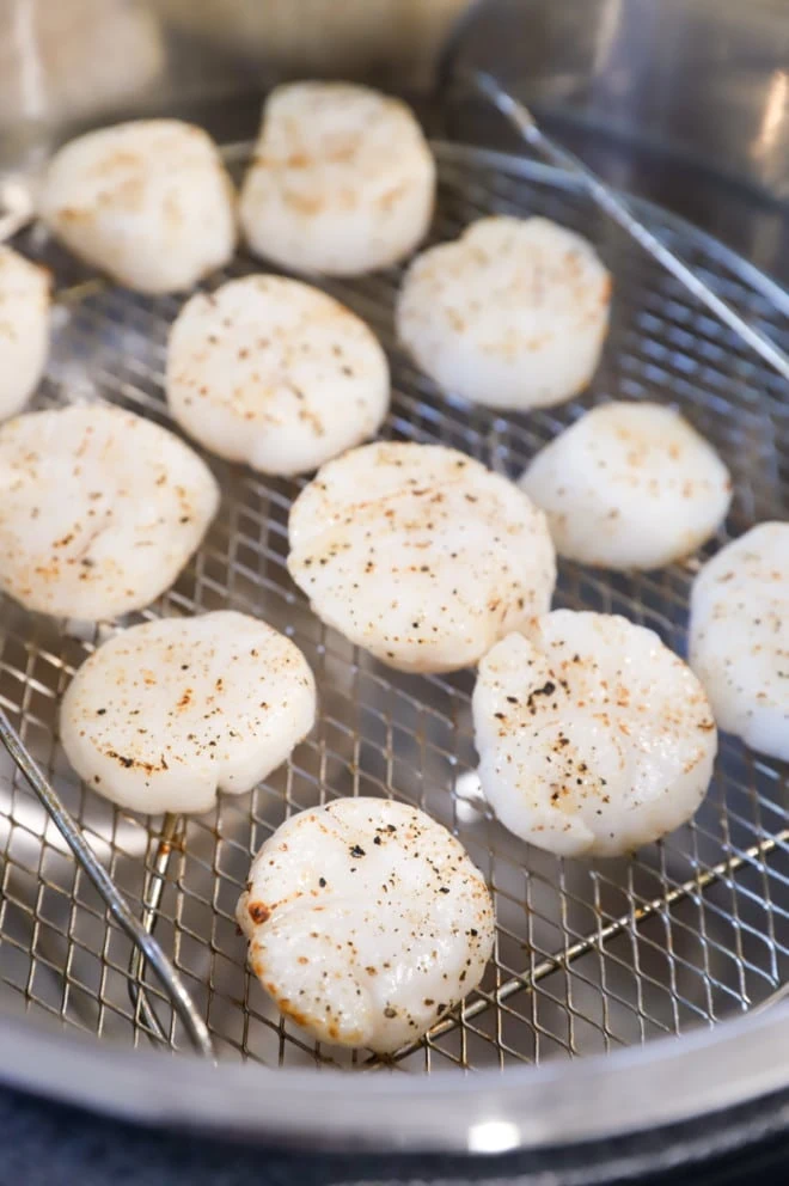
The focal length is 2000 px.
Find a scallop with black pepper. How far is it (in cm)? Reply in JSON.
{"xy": [420, 555], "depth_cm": 28.5}
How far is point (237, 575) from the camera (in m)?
0.318
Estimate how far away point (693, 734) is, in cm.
27.5
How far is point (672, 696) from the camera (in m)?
0.278
